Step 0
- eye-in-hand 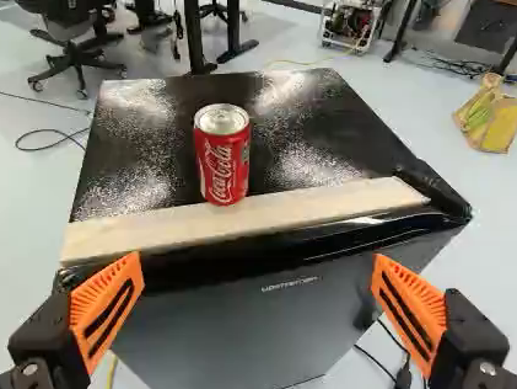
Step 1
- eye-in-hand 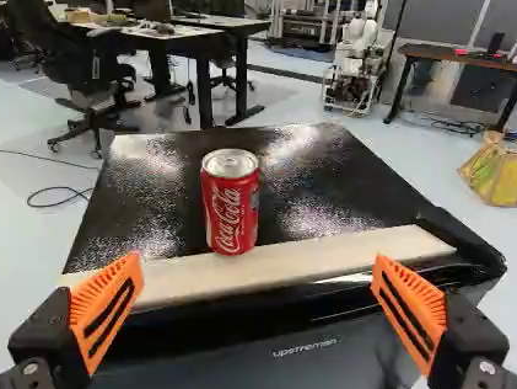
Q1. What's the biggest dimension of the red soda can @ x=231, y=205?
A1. End to end, the red soda can @ x=231, y=205 spans about 4.4in.

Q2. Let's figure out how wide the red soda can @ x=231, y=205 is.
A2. Side to side, the width of the red soda can @ x=231, y=205 is about 2.1in.

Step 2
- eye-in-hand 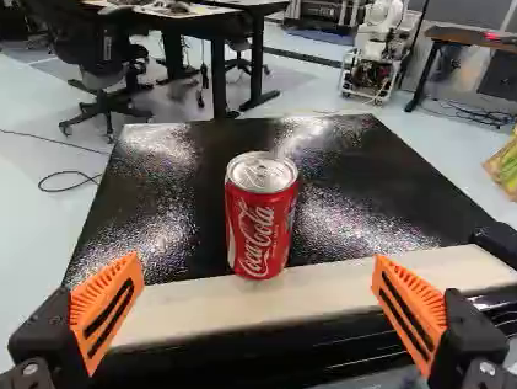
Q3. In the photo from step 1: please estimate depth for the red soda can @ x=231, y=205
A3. As far as I can tell, the red soda can @ x=231, y=205 is 10.9in from the camera.

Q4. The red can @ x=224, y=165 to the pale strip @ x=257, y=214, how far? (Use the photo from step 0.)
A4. As the crow flies, the red can @ x=224, y=165 to the pale strip @ x=257, y=214 is 3.0in.

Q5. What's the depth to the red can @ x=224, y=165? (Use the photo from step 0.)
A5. The range from the camera to the red can @ x=224, y=165 is 11.9in.

